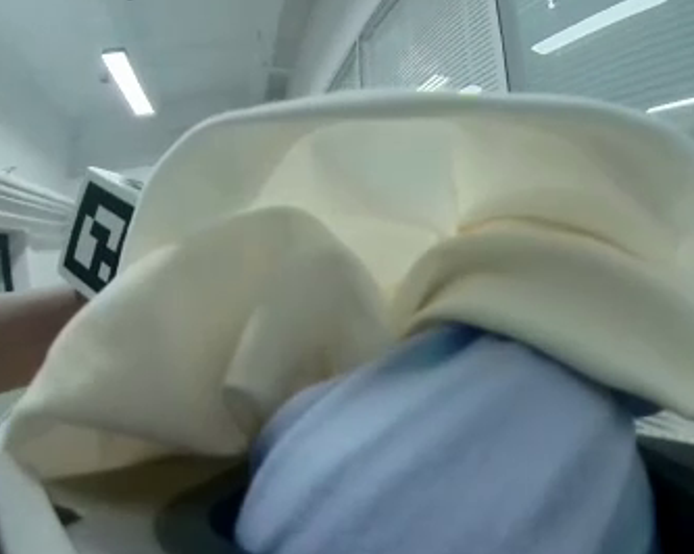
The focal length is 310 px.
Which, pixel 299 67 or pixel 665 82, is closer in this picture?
pixel 665 82

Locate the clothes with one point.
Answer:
[465,482]

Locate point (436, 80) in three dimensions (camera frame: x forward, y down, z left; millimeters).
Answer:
(1006, -723, -285)

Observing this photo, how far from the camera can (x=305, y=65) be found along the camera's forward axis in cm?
281.6

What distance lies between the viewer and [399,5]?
47.16 inches

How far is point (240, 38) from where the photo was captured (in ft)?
9.157

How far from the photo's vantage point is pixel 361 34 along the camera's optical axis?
1592mm

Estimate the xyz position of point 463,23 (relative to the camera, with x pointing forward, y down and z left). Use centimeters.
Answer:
(82.0, -84.1, -32.2)

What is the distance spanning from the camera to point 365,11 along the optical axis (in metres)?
1.511

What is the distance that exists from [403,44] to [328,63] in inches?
46.43

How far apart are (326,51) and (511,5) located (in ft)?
6.284

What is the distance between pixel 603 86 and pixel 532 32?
10.96 inches

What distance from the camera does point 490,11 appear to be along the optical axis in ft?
2.281

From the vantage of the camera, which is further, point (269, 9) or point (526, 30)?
point (269, 9)

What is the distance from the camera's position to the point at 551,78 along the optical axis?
57.3 centimetres

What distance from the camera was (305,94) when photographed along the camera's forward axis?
9.182 ft

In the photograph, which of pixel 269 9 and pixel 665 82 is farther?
pixel 269 9

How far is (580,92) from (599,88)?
4.9 cm
